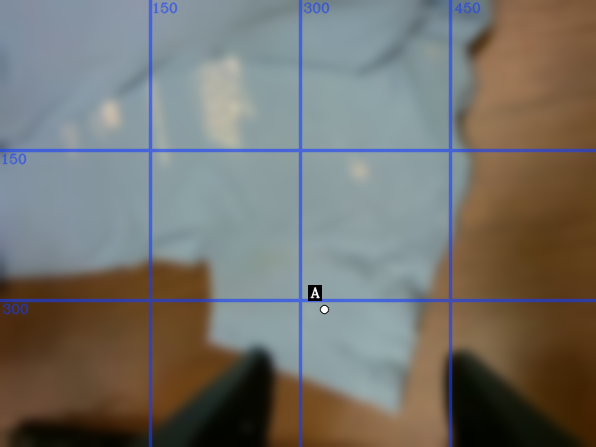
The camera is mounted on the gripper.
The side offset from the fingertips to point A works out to 0.032m left.
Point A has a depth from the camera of 0.370m.
